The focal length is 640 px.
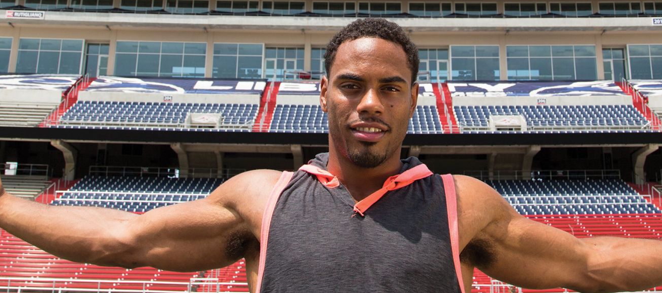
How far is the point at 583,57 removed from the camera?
37348 millimetres

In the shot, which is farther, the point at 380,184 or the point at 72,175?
the point at 72,175

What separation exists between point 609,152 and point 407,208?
33134mm

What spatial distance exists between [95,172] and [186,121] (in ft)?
18.7

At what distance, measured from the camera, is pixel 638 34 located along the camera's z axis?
1453 inches

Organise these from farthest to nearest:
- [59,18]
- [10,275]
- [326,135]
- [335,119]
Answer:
[59,18] > [326,135] > [10,275] > [335,119]

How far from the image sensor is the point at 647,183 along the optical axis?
97.0ft

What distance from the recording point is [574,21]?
36464mm

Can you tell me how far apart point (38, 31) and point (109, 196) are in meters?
15.7

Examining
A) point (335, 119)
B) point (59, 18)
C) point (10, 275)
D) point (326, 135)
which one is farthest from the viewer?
point (59, 18)

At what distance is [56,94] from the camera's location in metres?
33.4

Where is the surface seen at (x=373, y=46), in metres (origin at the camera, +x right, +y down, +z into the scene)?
(0.16, -0.36, 2.26)

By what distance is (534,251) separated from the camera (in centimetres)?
239

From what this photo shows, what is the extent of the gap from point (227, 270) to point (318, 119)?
1068 centimetres

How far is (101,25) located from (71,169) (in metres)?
10.7

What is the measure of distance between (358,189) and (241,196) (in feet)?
1.43

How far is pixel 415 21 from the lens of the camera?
36900mm

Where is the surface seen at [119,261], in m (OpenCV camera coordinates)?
(-0.79, 0.43, 2.49)

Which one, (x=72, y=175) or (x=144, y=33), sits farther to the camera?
(x=144, y=33)

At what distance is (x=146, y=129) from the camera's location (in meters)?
28.4

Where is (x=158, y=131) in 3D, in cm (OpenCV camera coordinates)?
(-743, -69, 2827)

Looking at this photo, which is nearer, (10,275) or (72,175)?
(10,275)

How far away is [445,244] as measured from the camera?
2.10 m
